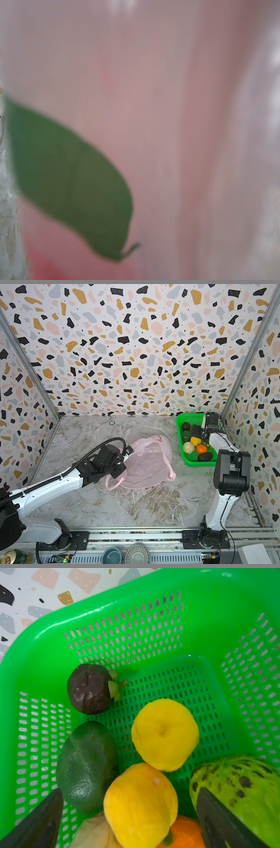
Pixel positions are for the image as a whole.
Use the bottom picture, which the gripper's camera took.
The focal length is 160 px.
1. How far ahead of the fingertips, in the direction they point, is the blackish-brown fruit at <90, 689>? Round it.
4 inches.
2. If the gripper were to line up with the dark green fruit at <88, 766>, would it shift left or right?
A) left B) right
A
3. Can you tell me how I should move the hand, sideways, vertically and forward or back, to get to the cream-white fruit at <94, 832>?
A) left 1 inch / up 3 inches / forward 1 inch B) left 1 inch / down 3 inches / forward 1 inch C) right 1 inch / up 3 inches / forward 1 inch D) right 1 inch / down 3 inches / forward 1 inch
B
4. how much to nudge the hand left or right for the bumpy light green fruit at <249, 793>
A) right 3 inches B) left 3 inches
A
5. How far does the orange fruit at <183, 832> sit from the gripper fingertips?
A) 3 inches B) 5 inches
A
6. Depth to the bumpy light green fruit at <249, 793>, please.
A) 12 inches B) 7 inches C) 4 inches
C
